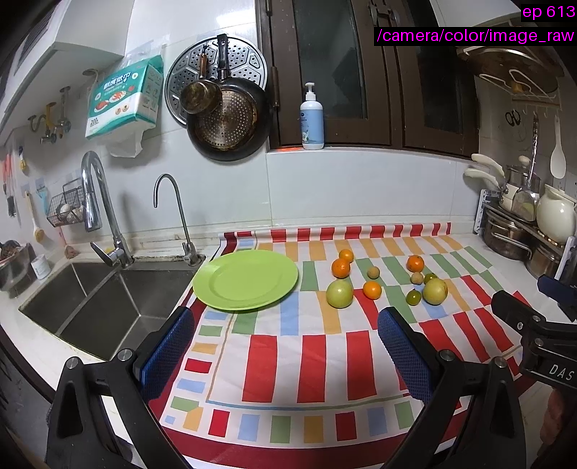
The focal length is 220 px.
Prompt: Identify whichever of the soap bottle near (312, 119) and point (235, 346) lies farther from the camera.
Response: soap bottle near (312, 119)

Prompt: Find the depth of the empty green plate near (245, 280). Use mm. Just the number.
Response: 452

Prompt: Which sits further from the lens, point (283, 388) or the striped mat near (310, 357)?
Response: striped mat near (310, 357)

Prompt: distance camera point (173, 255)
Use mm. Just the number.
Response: 605

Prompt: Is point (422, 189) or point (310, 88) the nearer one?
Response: point (310, 88)

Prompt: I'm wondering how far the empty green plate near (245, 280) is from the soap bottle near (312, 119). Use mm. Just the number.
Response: 422

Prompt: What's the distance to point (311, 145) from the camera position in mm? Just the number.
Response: 532

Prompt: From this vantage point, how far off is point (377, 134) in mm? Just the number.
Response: 555

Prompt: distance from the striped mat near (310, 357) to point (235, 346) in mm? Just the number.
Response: 114

